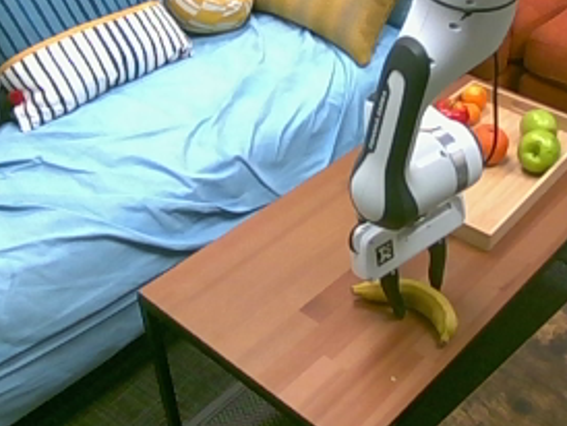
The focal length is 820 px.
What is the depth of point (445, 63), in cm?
87.0
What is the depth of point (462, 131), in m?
1.026
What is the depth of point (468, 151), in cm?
101.5
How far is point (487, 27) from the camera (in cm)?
86.0
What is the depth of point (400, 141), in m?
0.918
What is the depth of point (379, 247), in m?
1.122
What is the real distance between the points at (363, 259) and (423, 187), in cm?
19.1
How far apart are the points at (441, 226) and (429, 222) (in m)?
0.028
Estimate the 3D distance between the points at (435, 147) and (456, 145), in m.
0.028
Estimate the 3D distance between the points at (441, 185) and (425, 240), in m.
0.210
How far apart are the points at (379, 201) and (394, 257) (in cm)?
20.1
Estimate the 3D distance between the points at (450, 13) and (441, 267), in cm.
49.6
